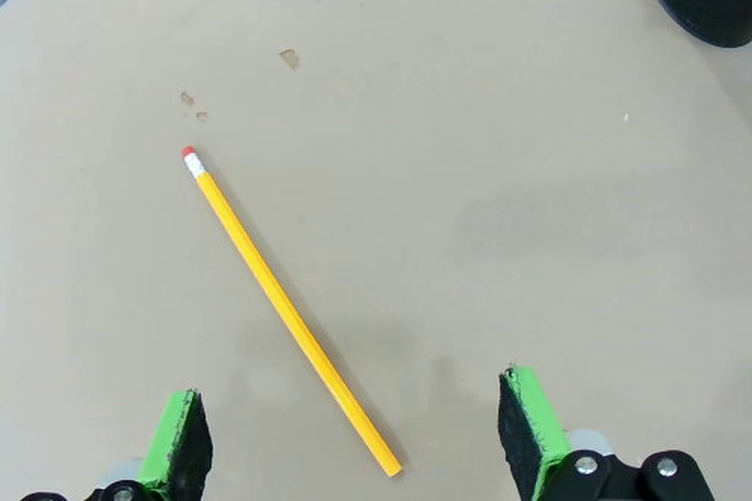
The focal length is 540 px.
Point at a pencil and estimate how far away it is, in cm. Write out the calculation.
Position in the image: (287, 309)
Edges: (183, 150), (396, 475)
Size in pixels = √((396 - 183)² + (475 - 150)²) = 389 px
Real size ≈ 18.6 cm
Depth = focal length × real size / size in pixels = 540 × 18.6 / 389 = 25.8 cm
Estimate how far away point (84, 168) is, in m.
0.277
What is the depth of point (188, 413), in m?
0.130
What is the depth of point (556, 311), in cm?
23.2
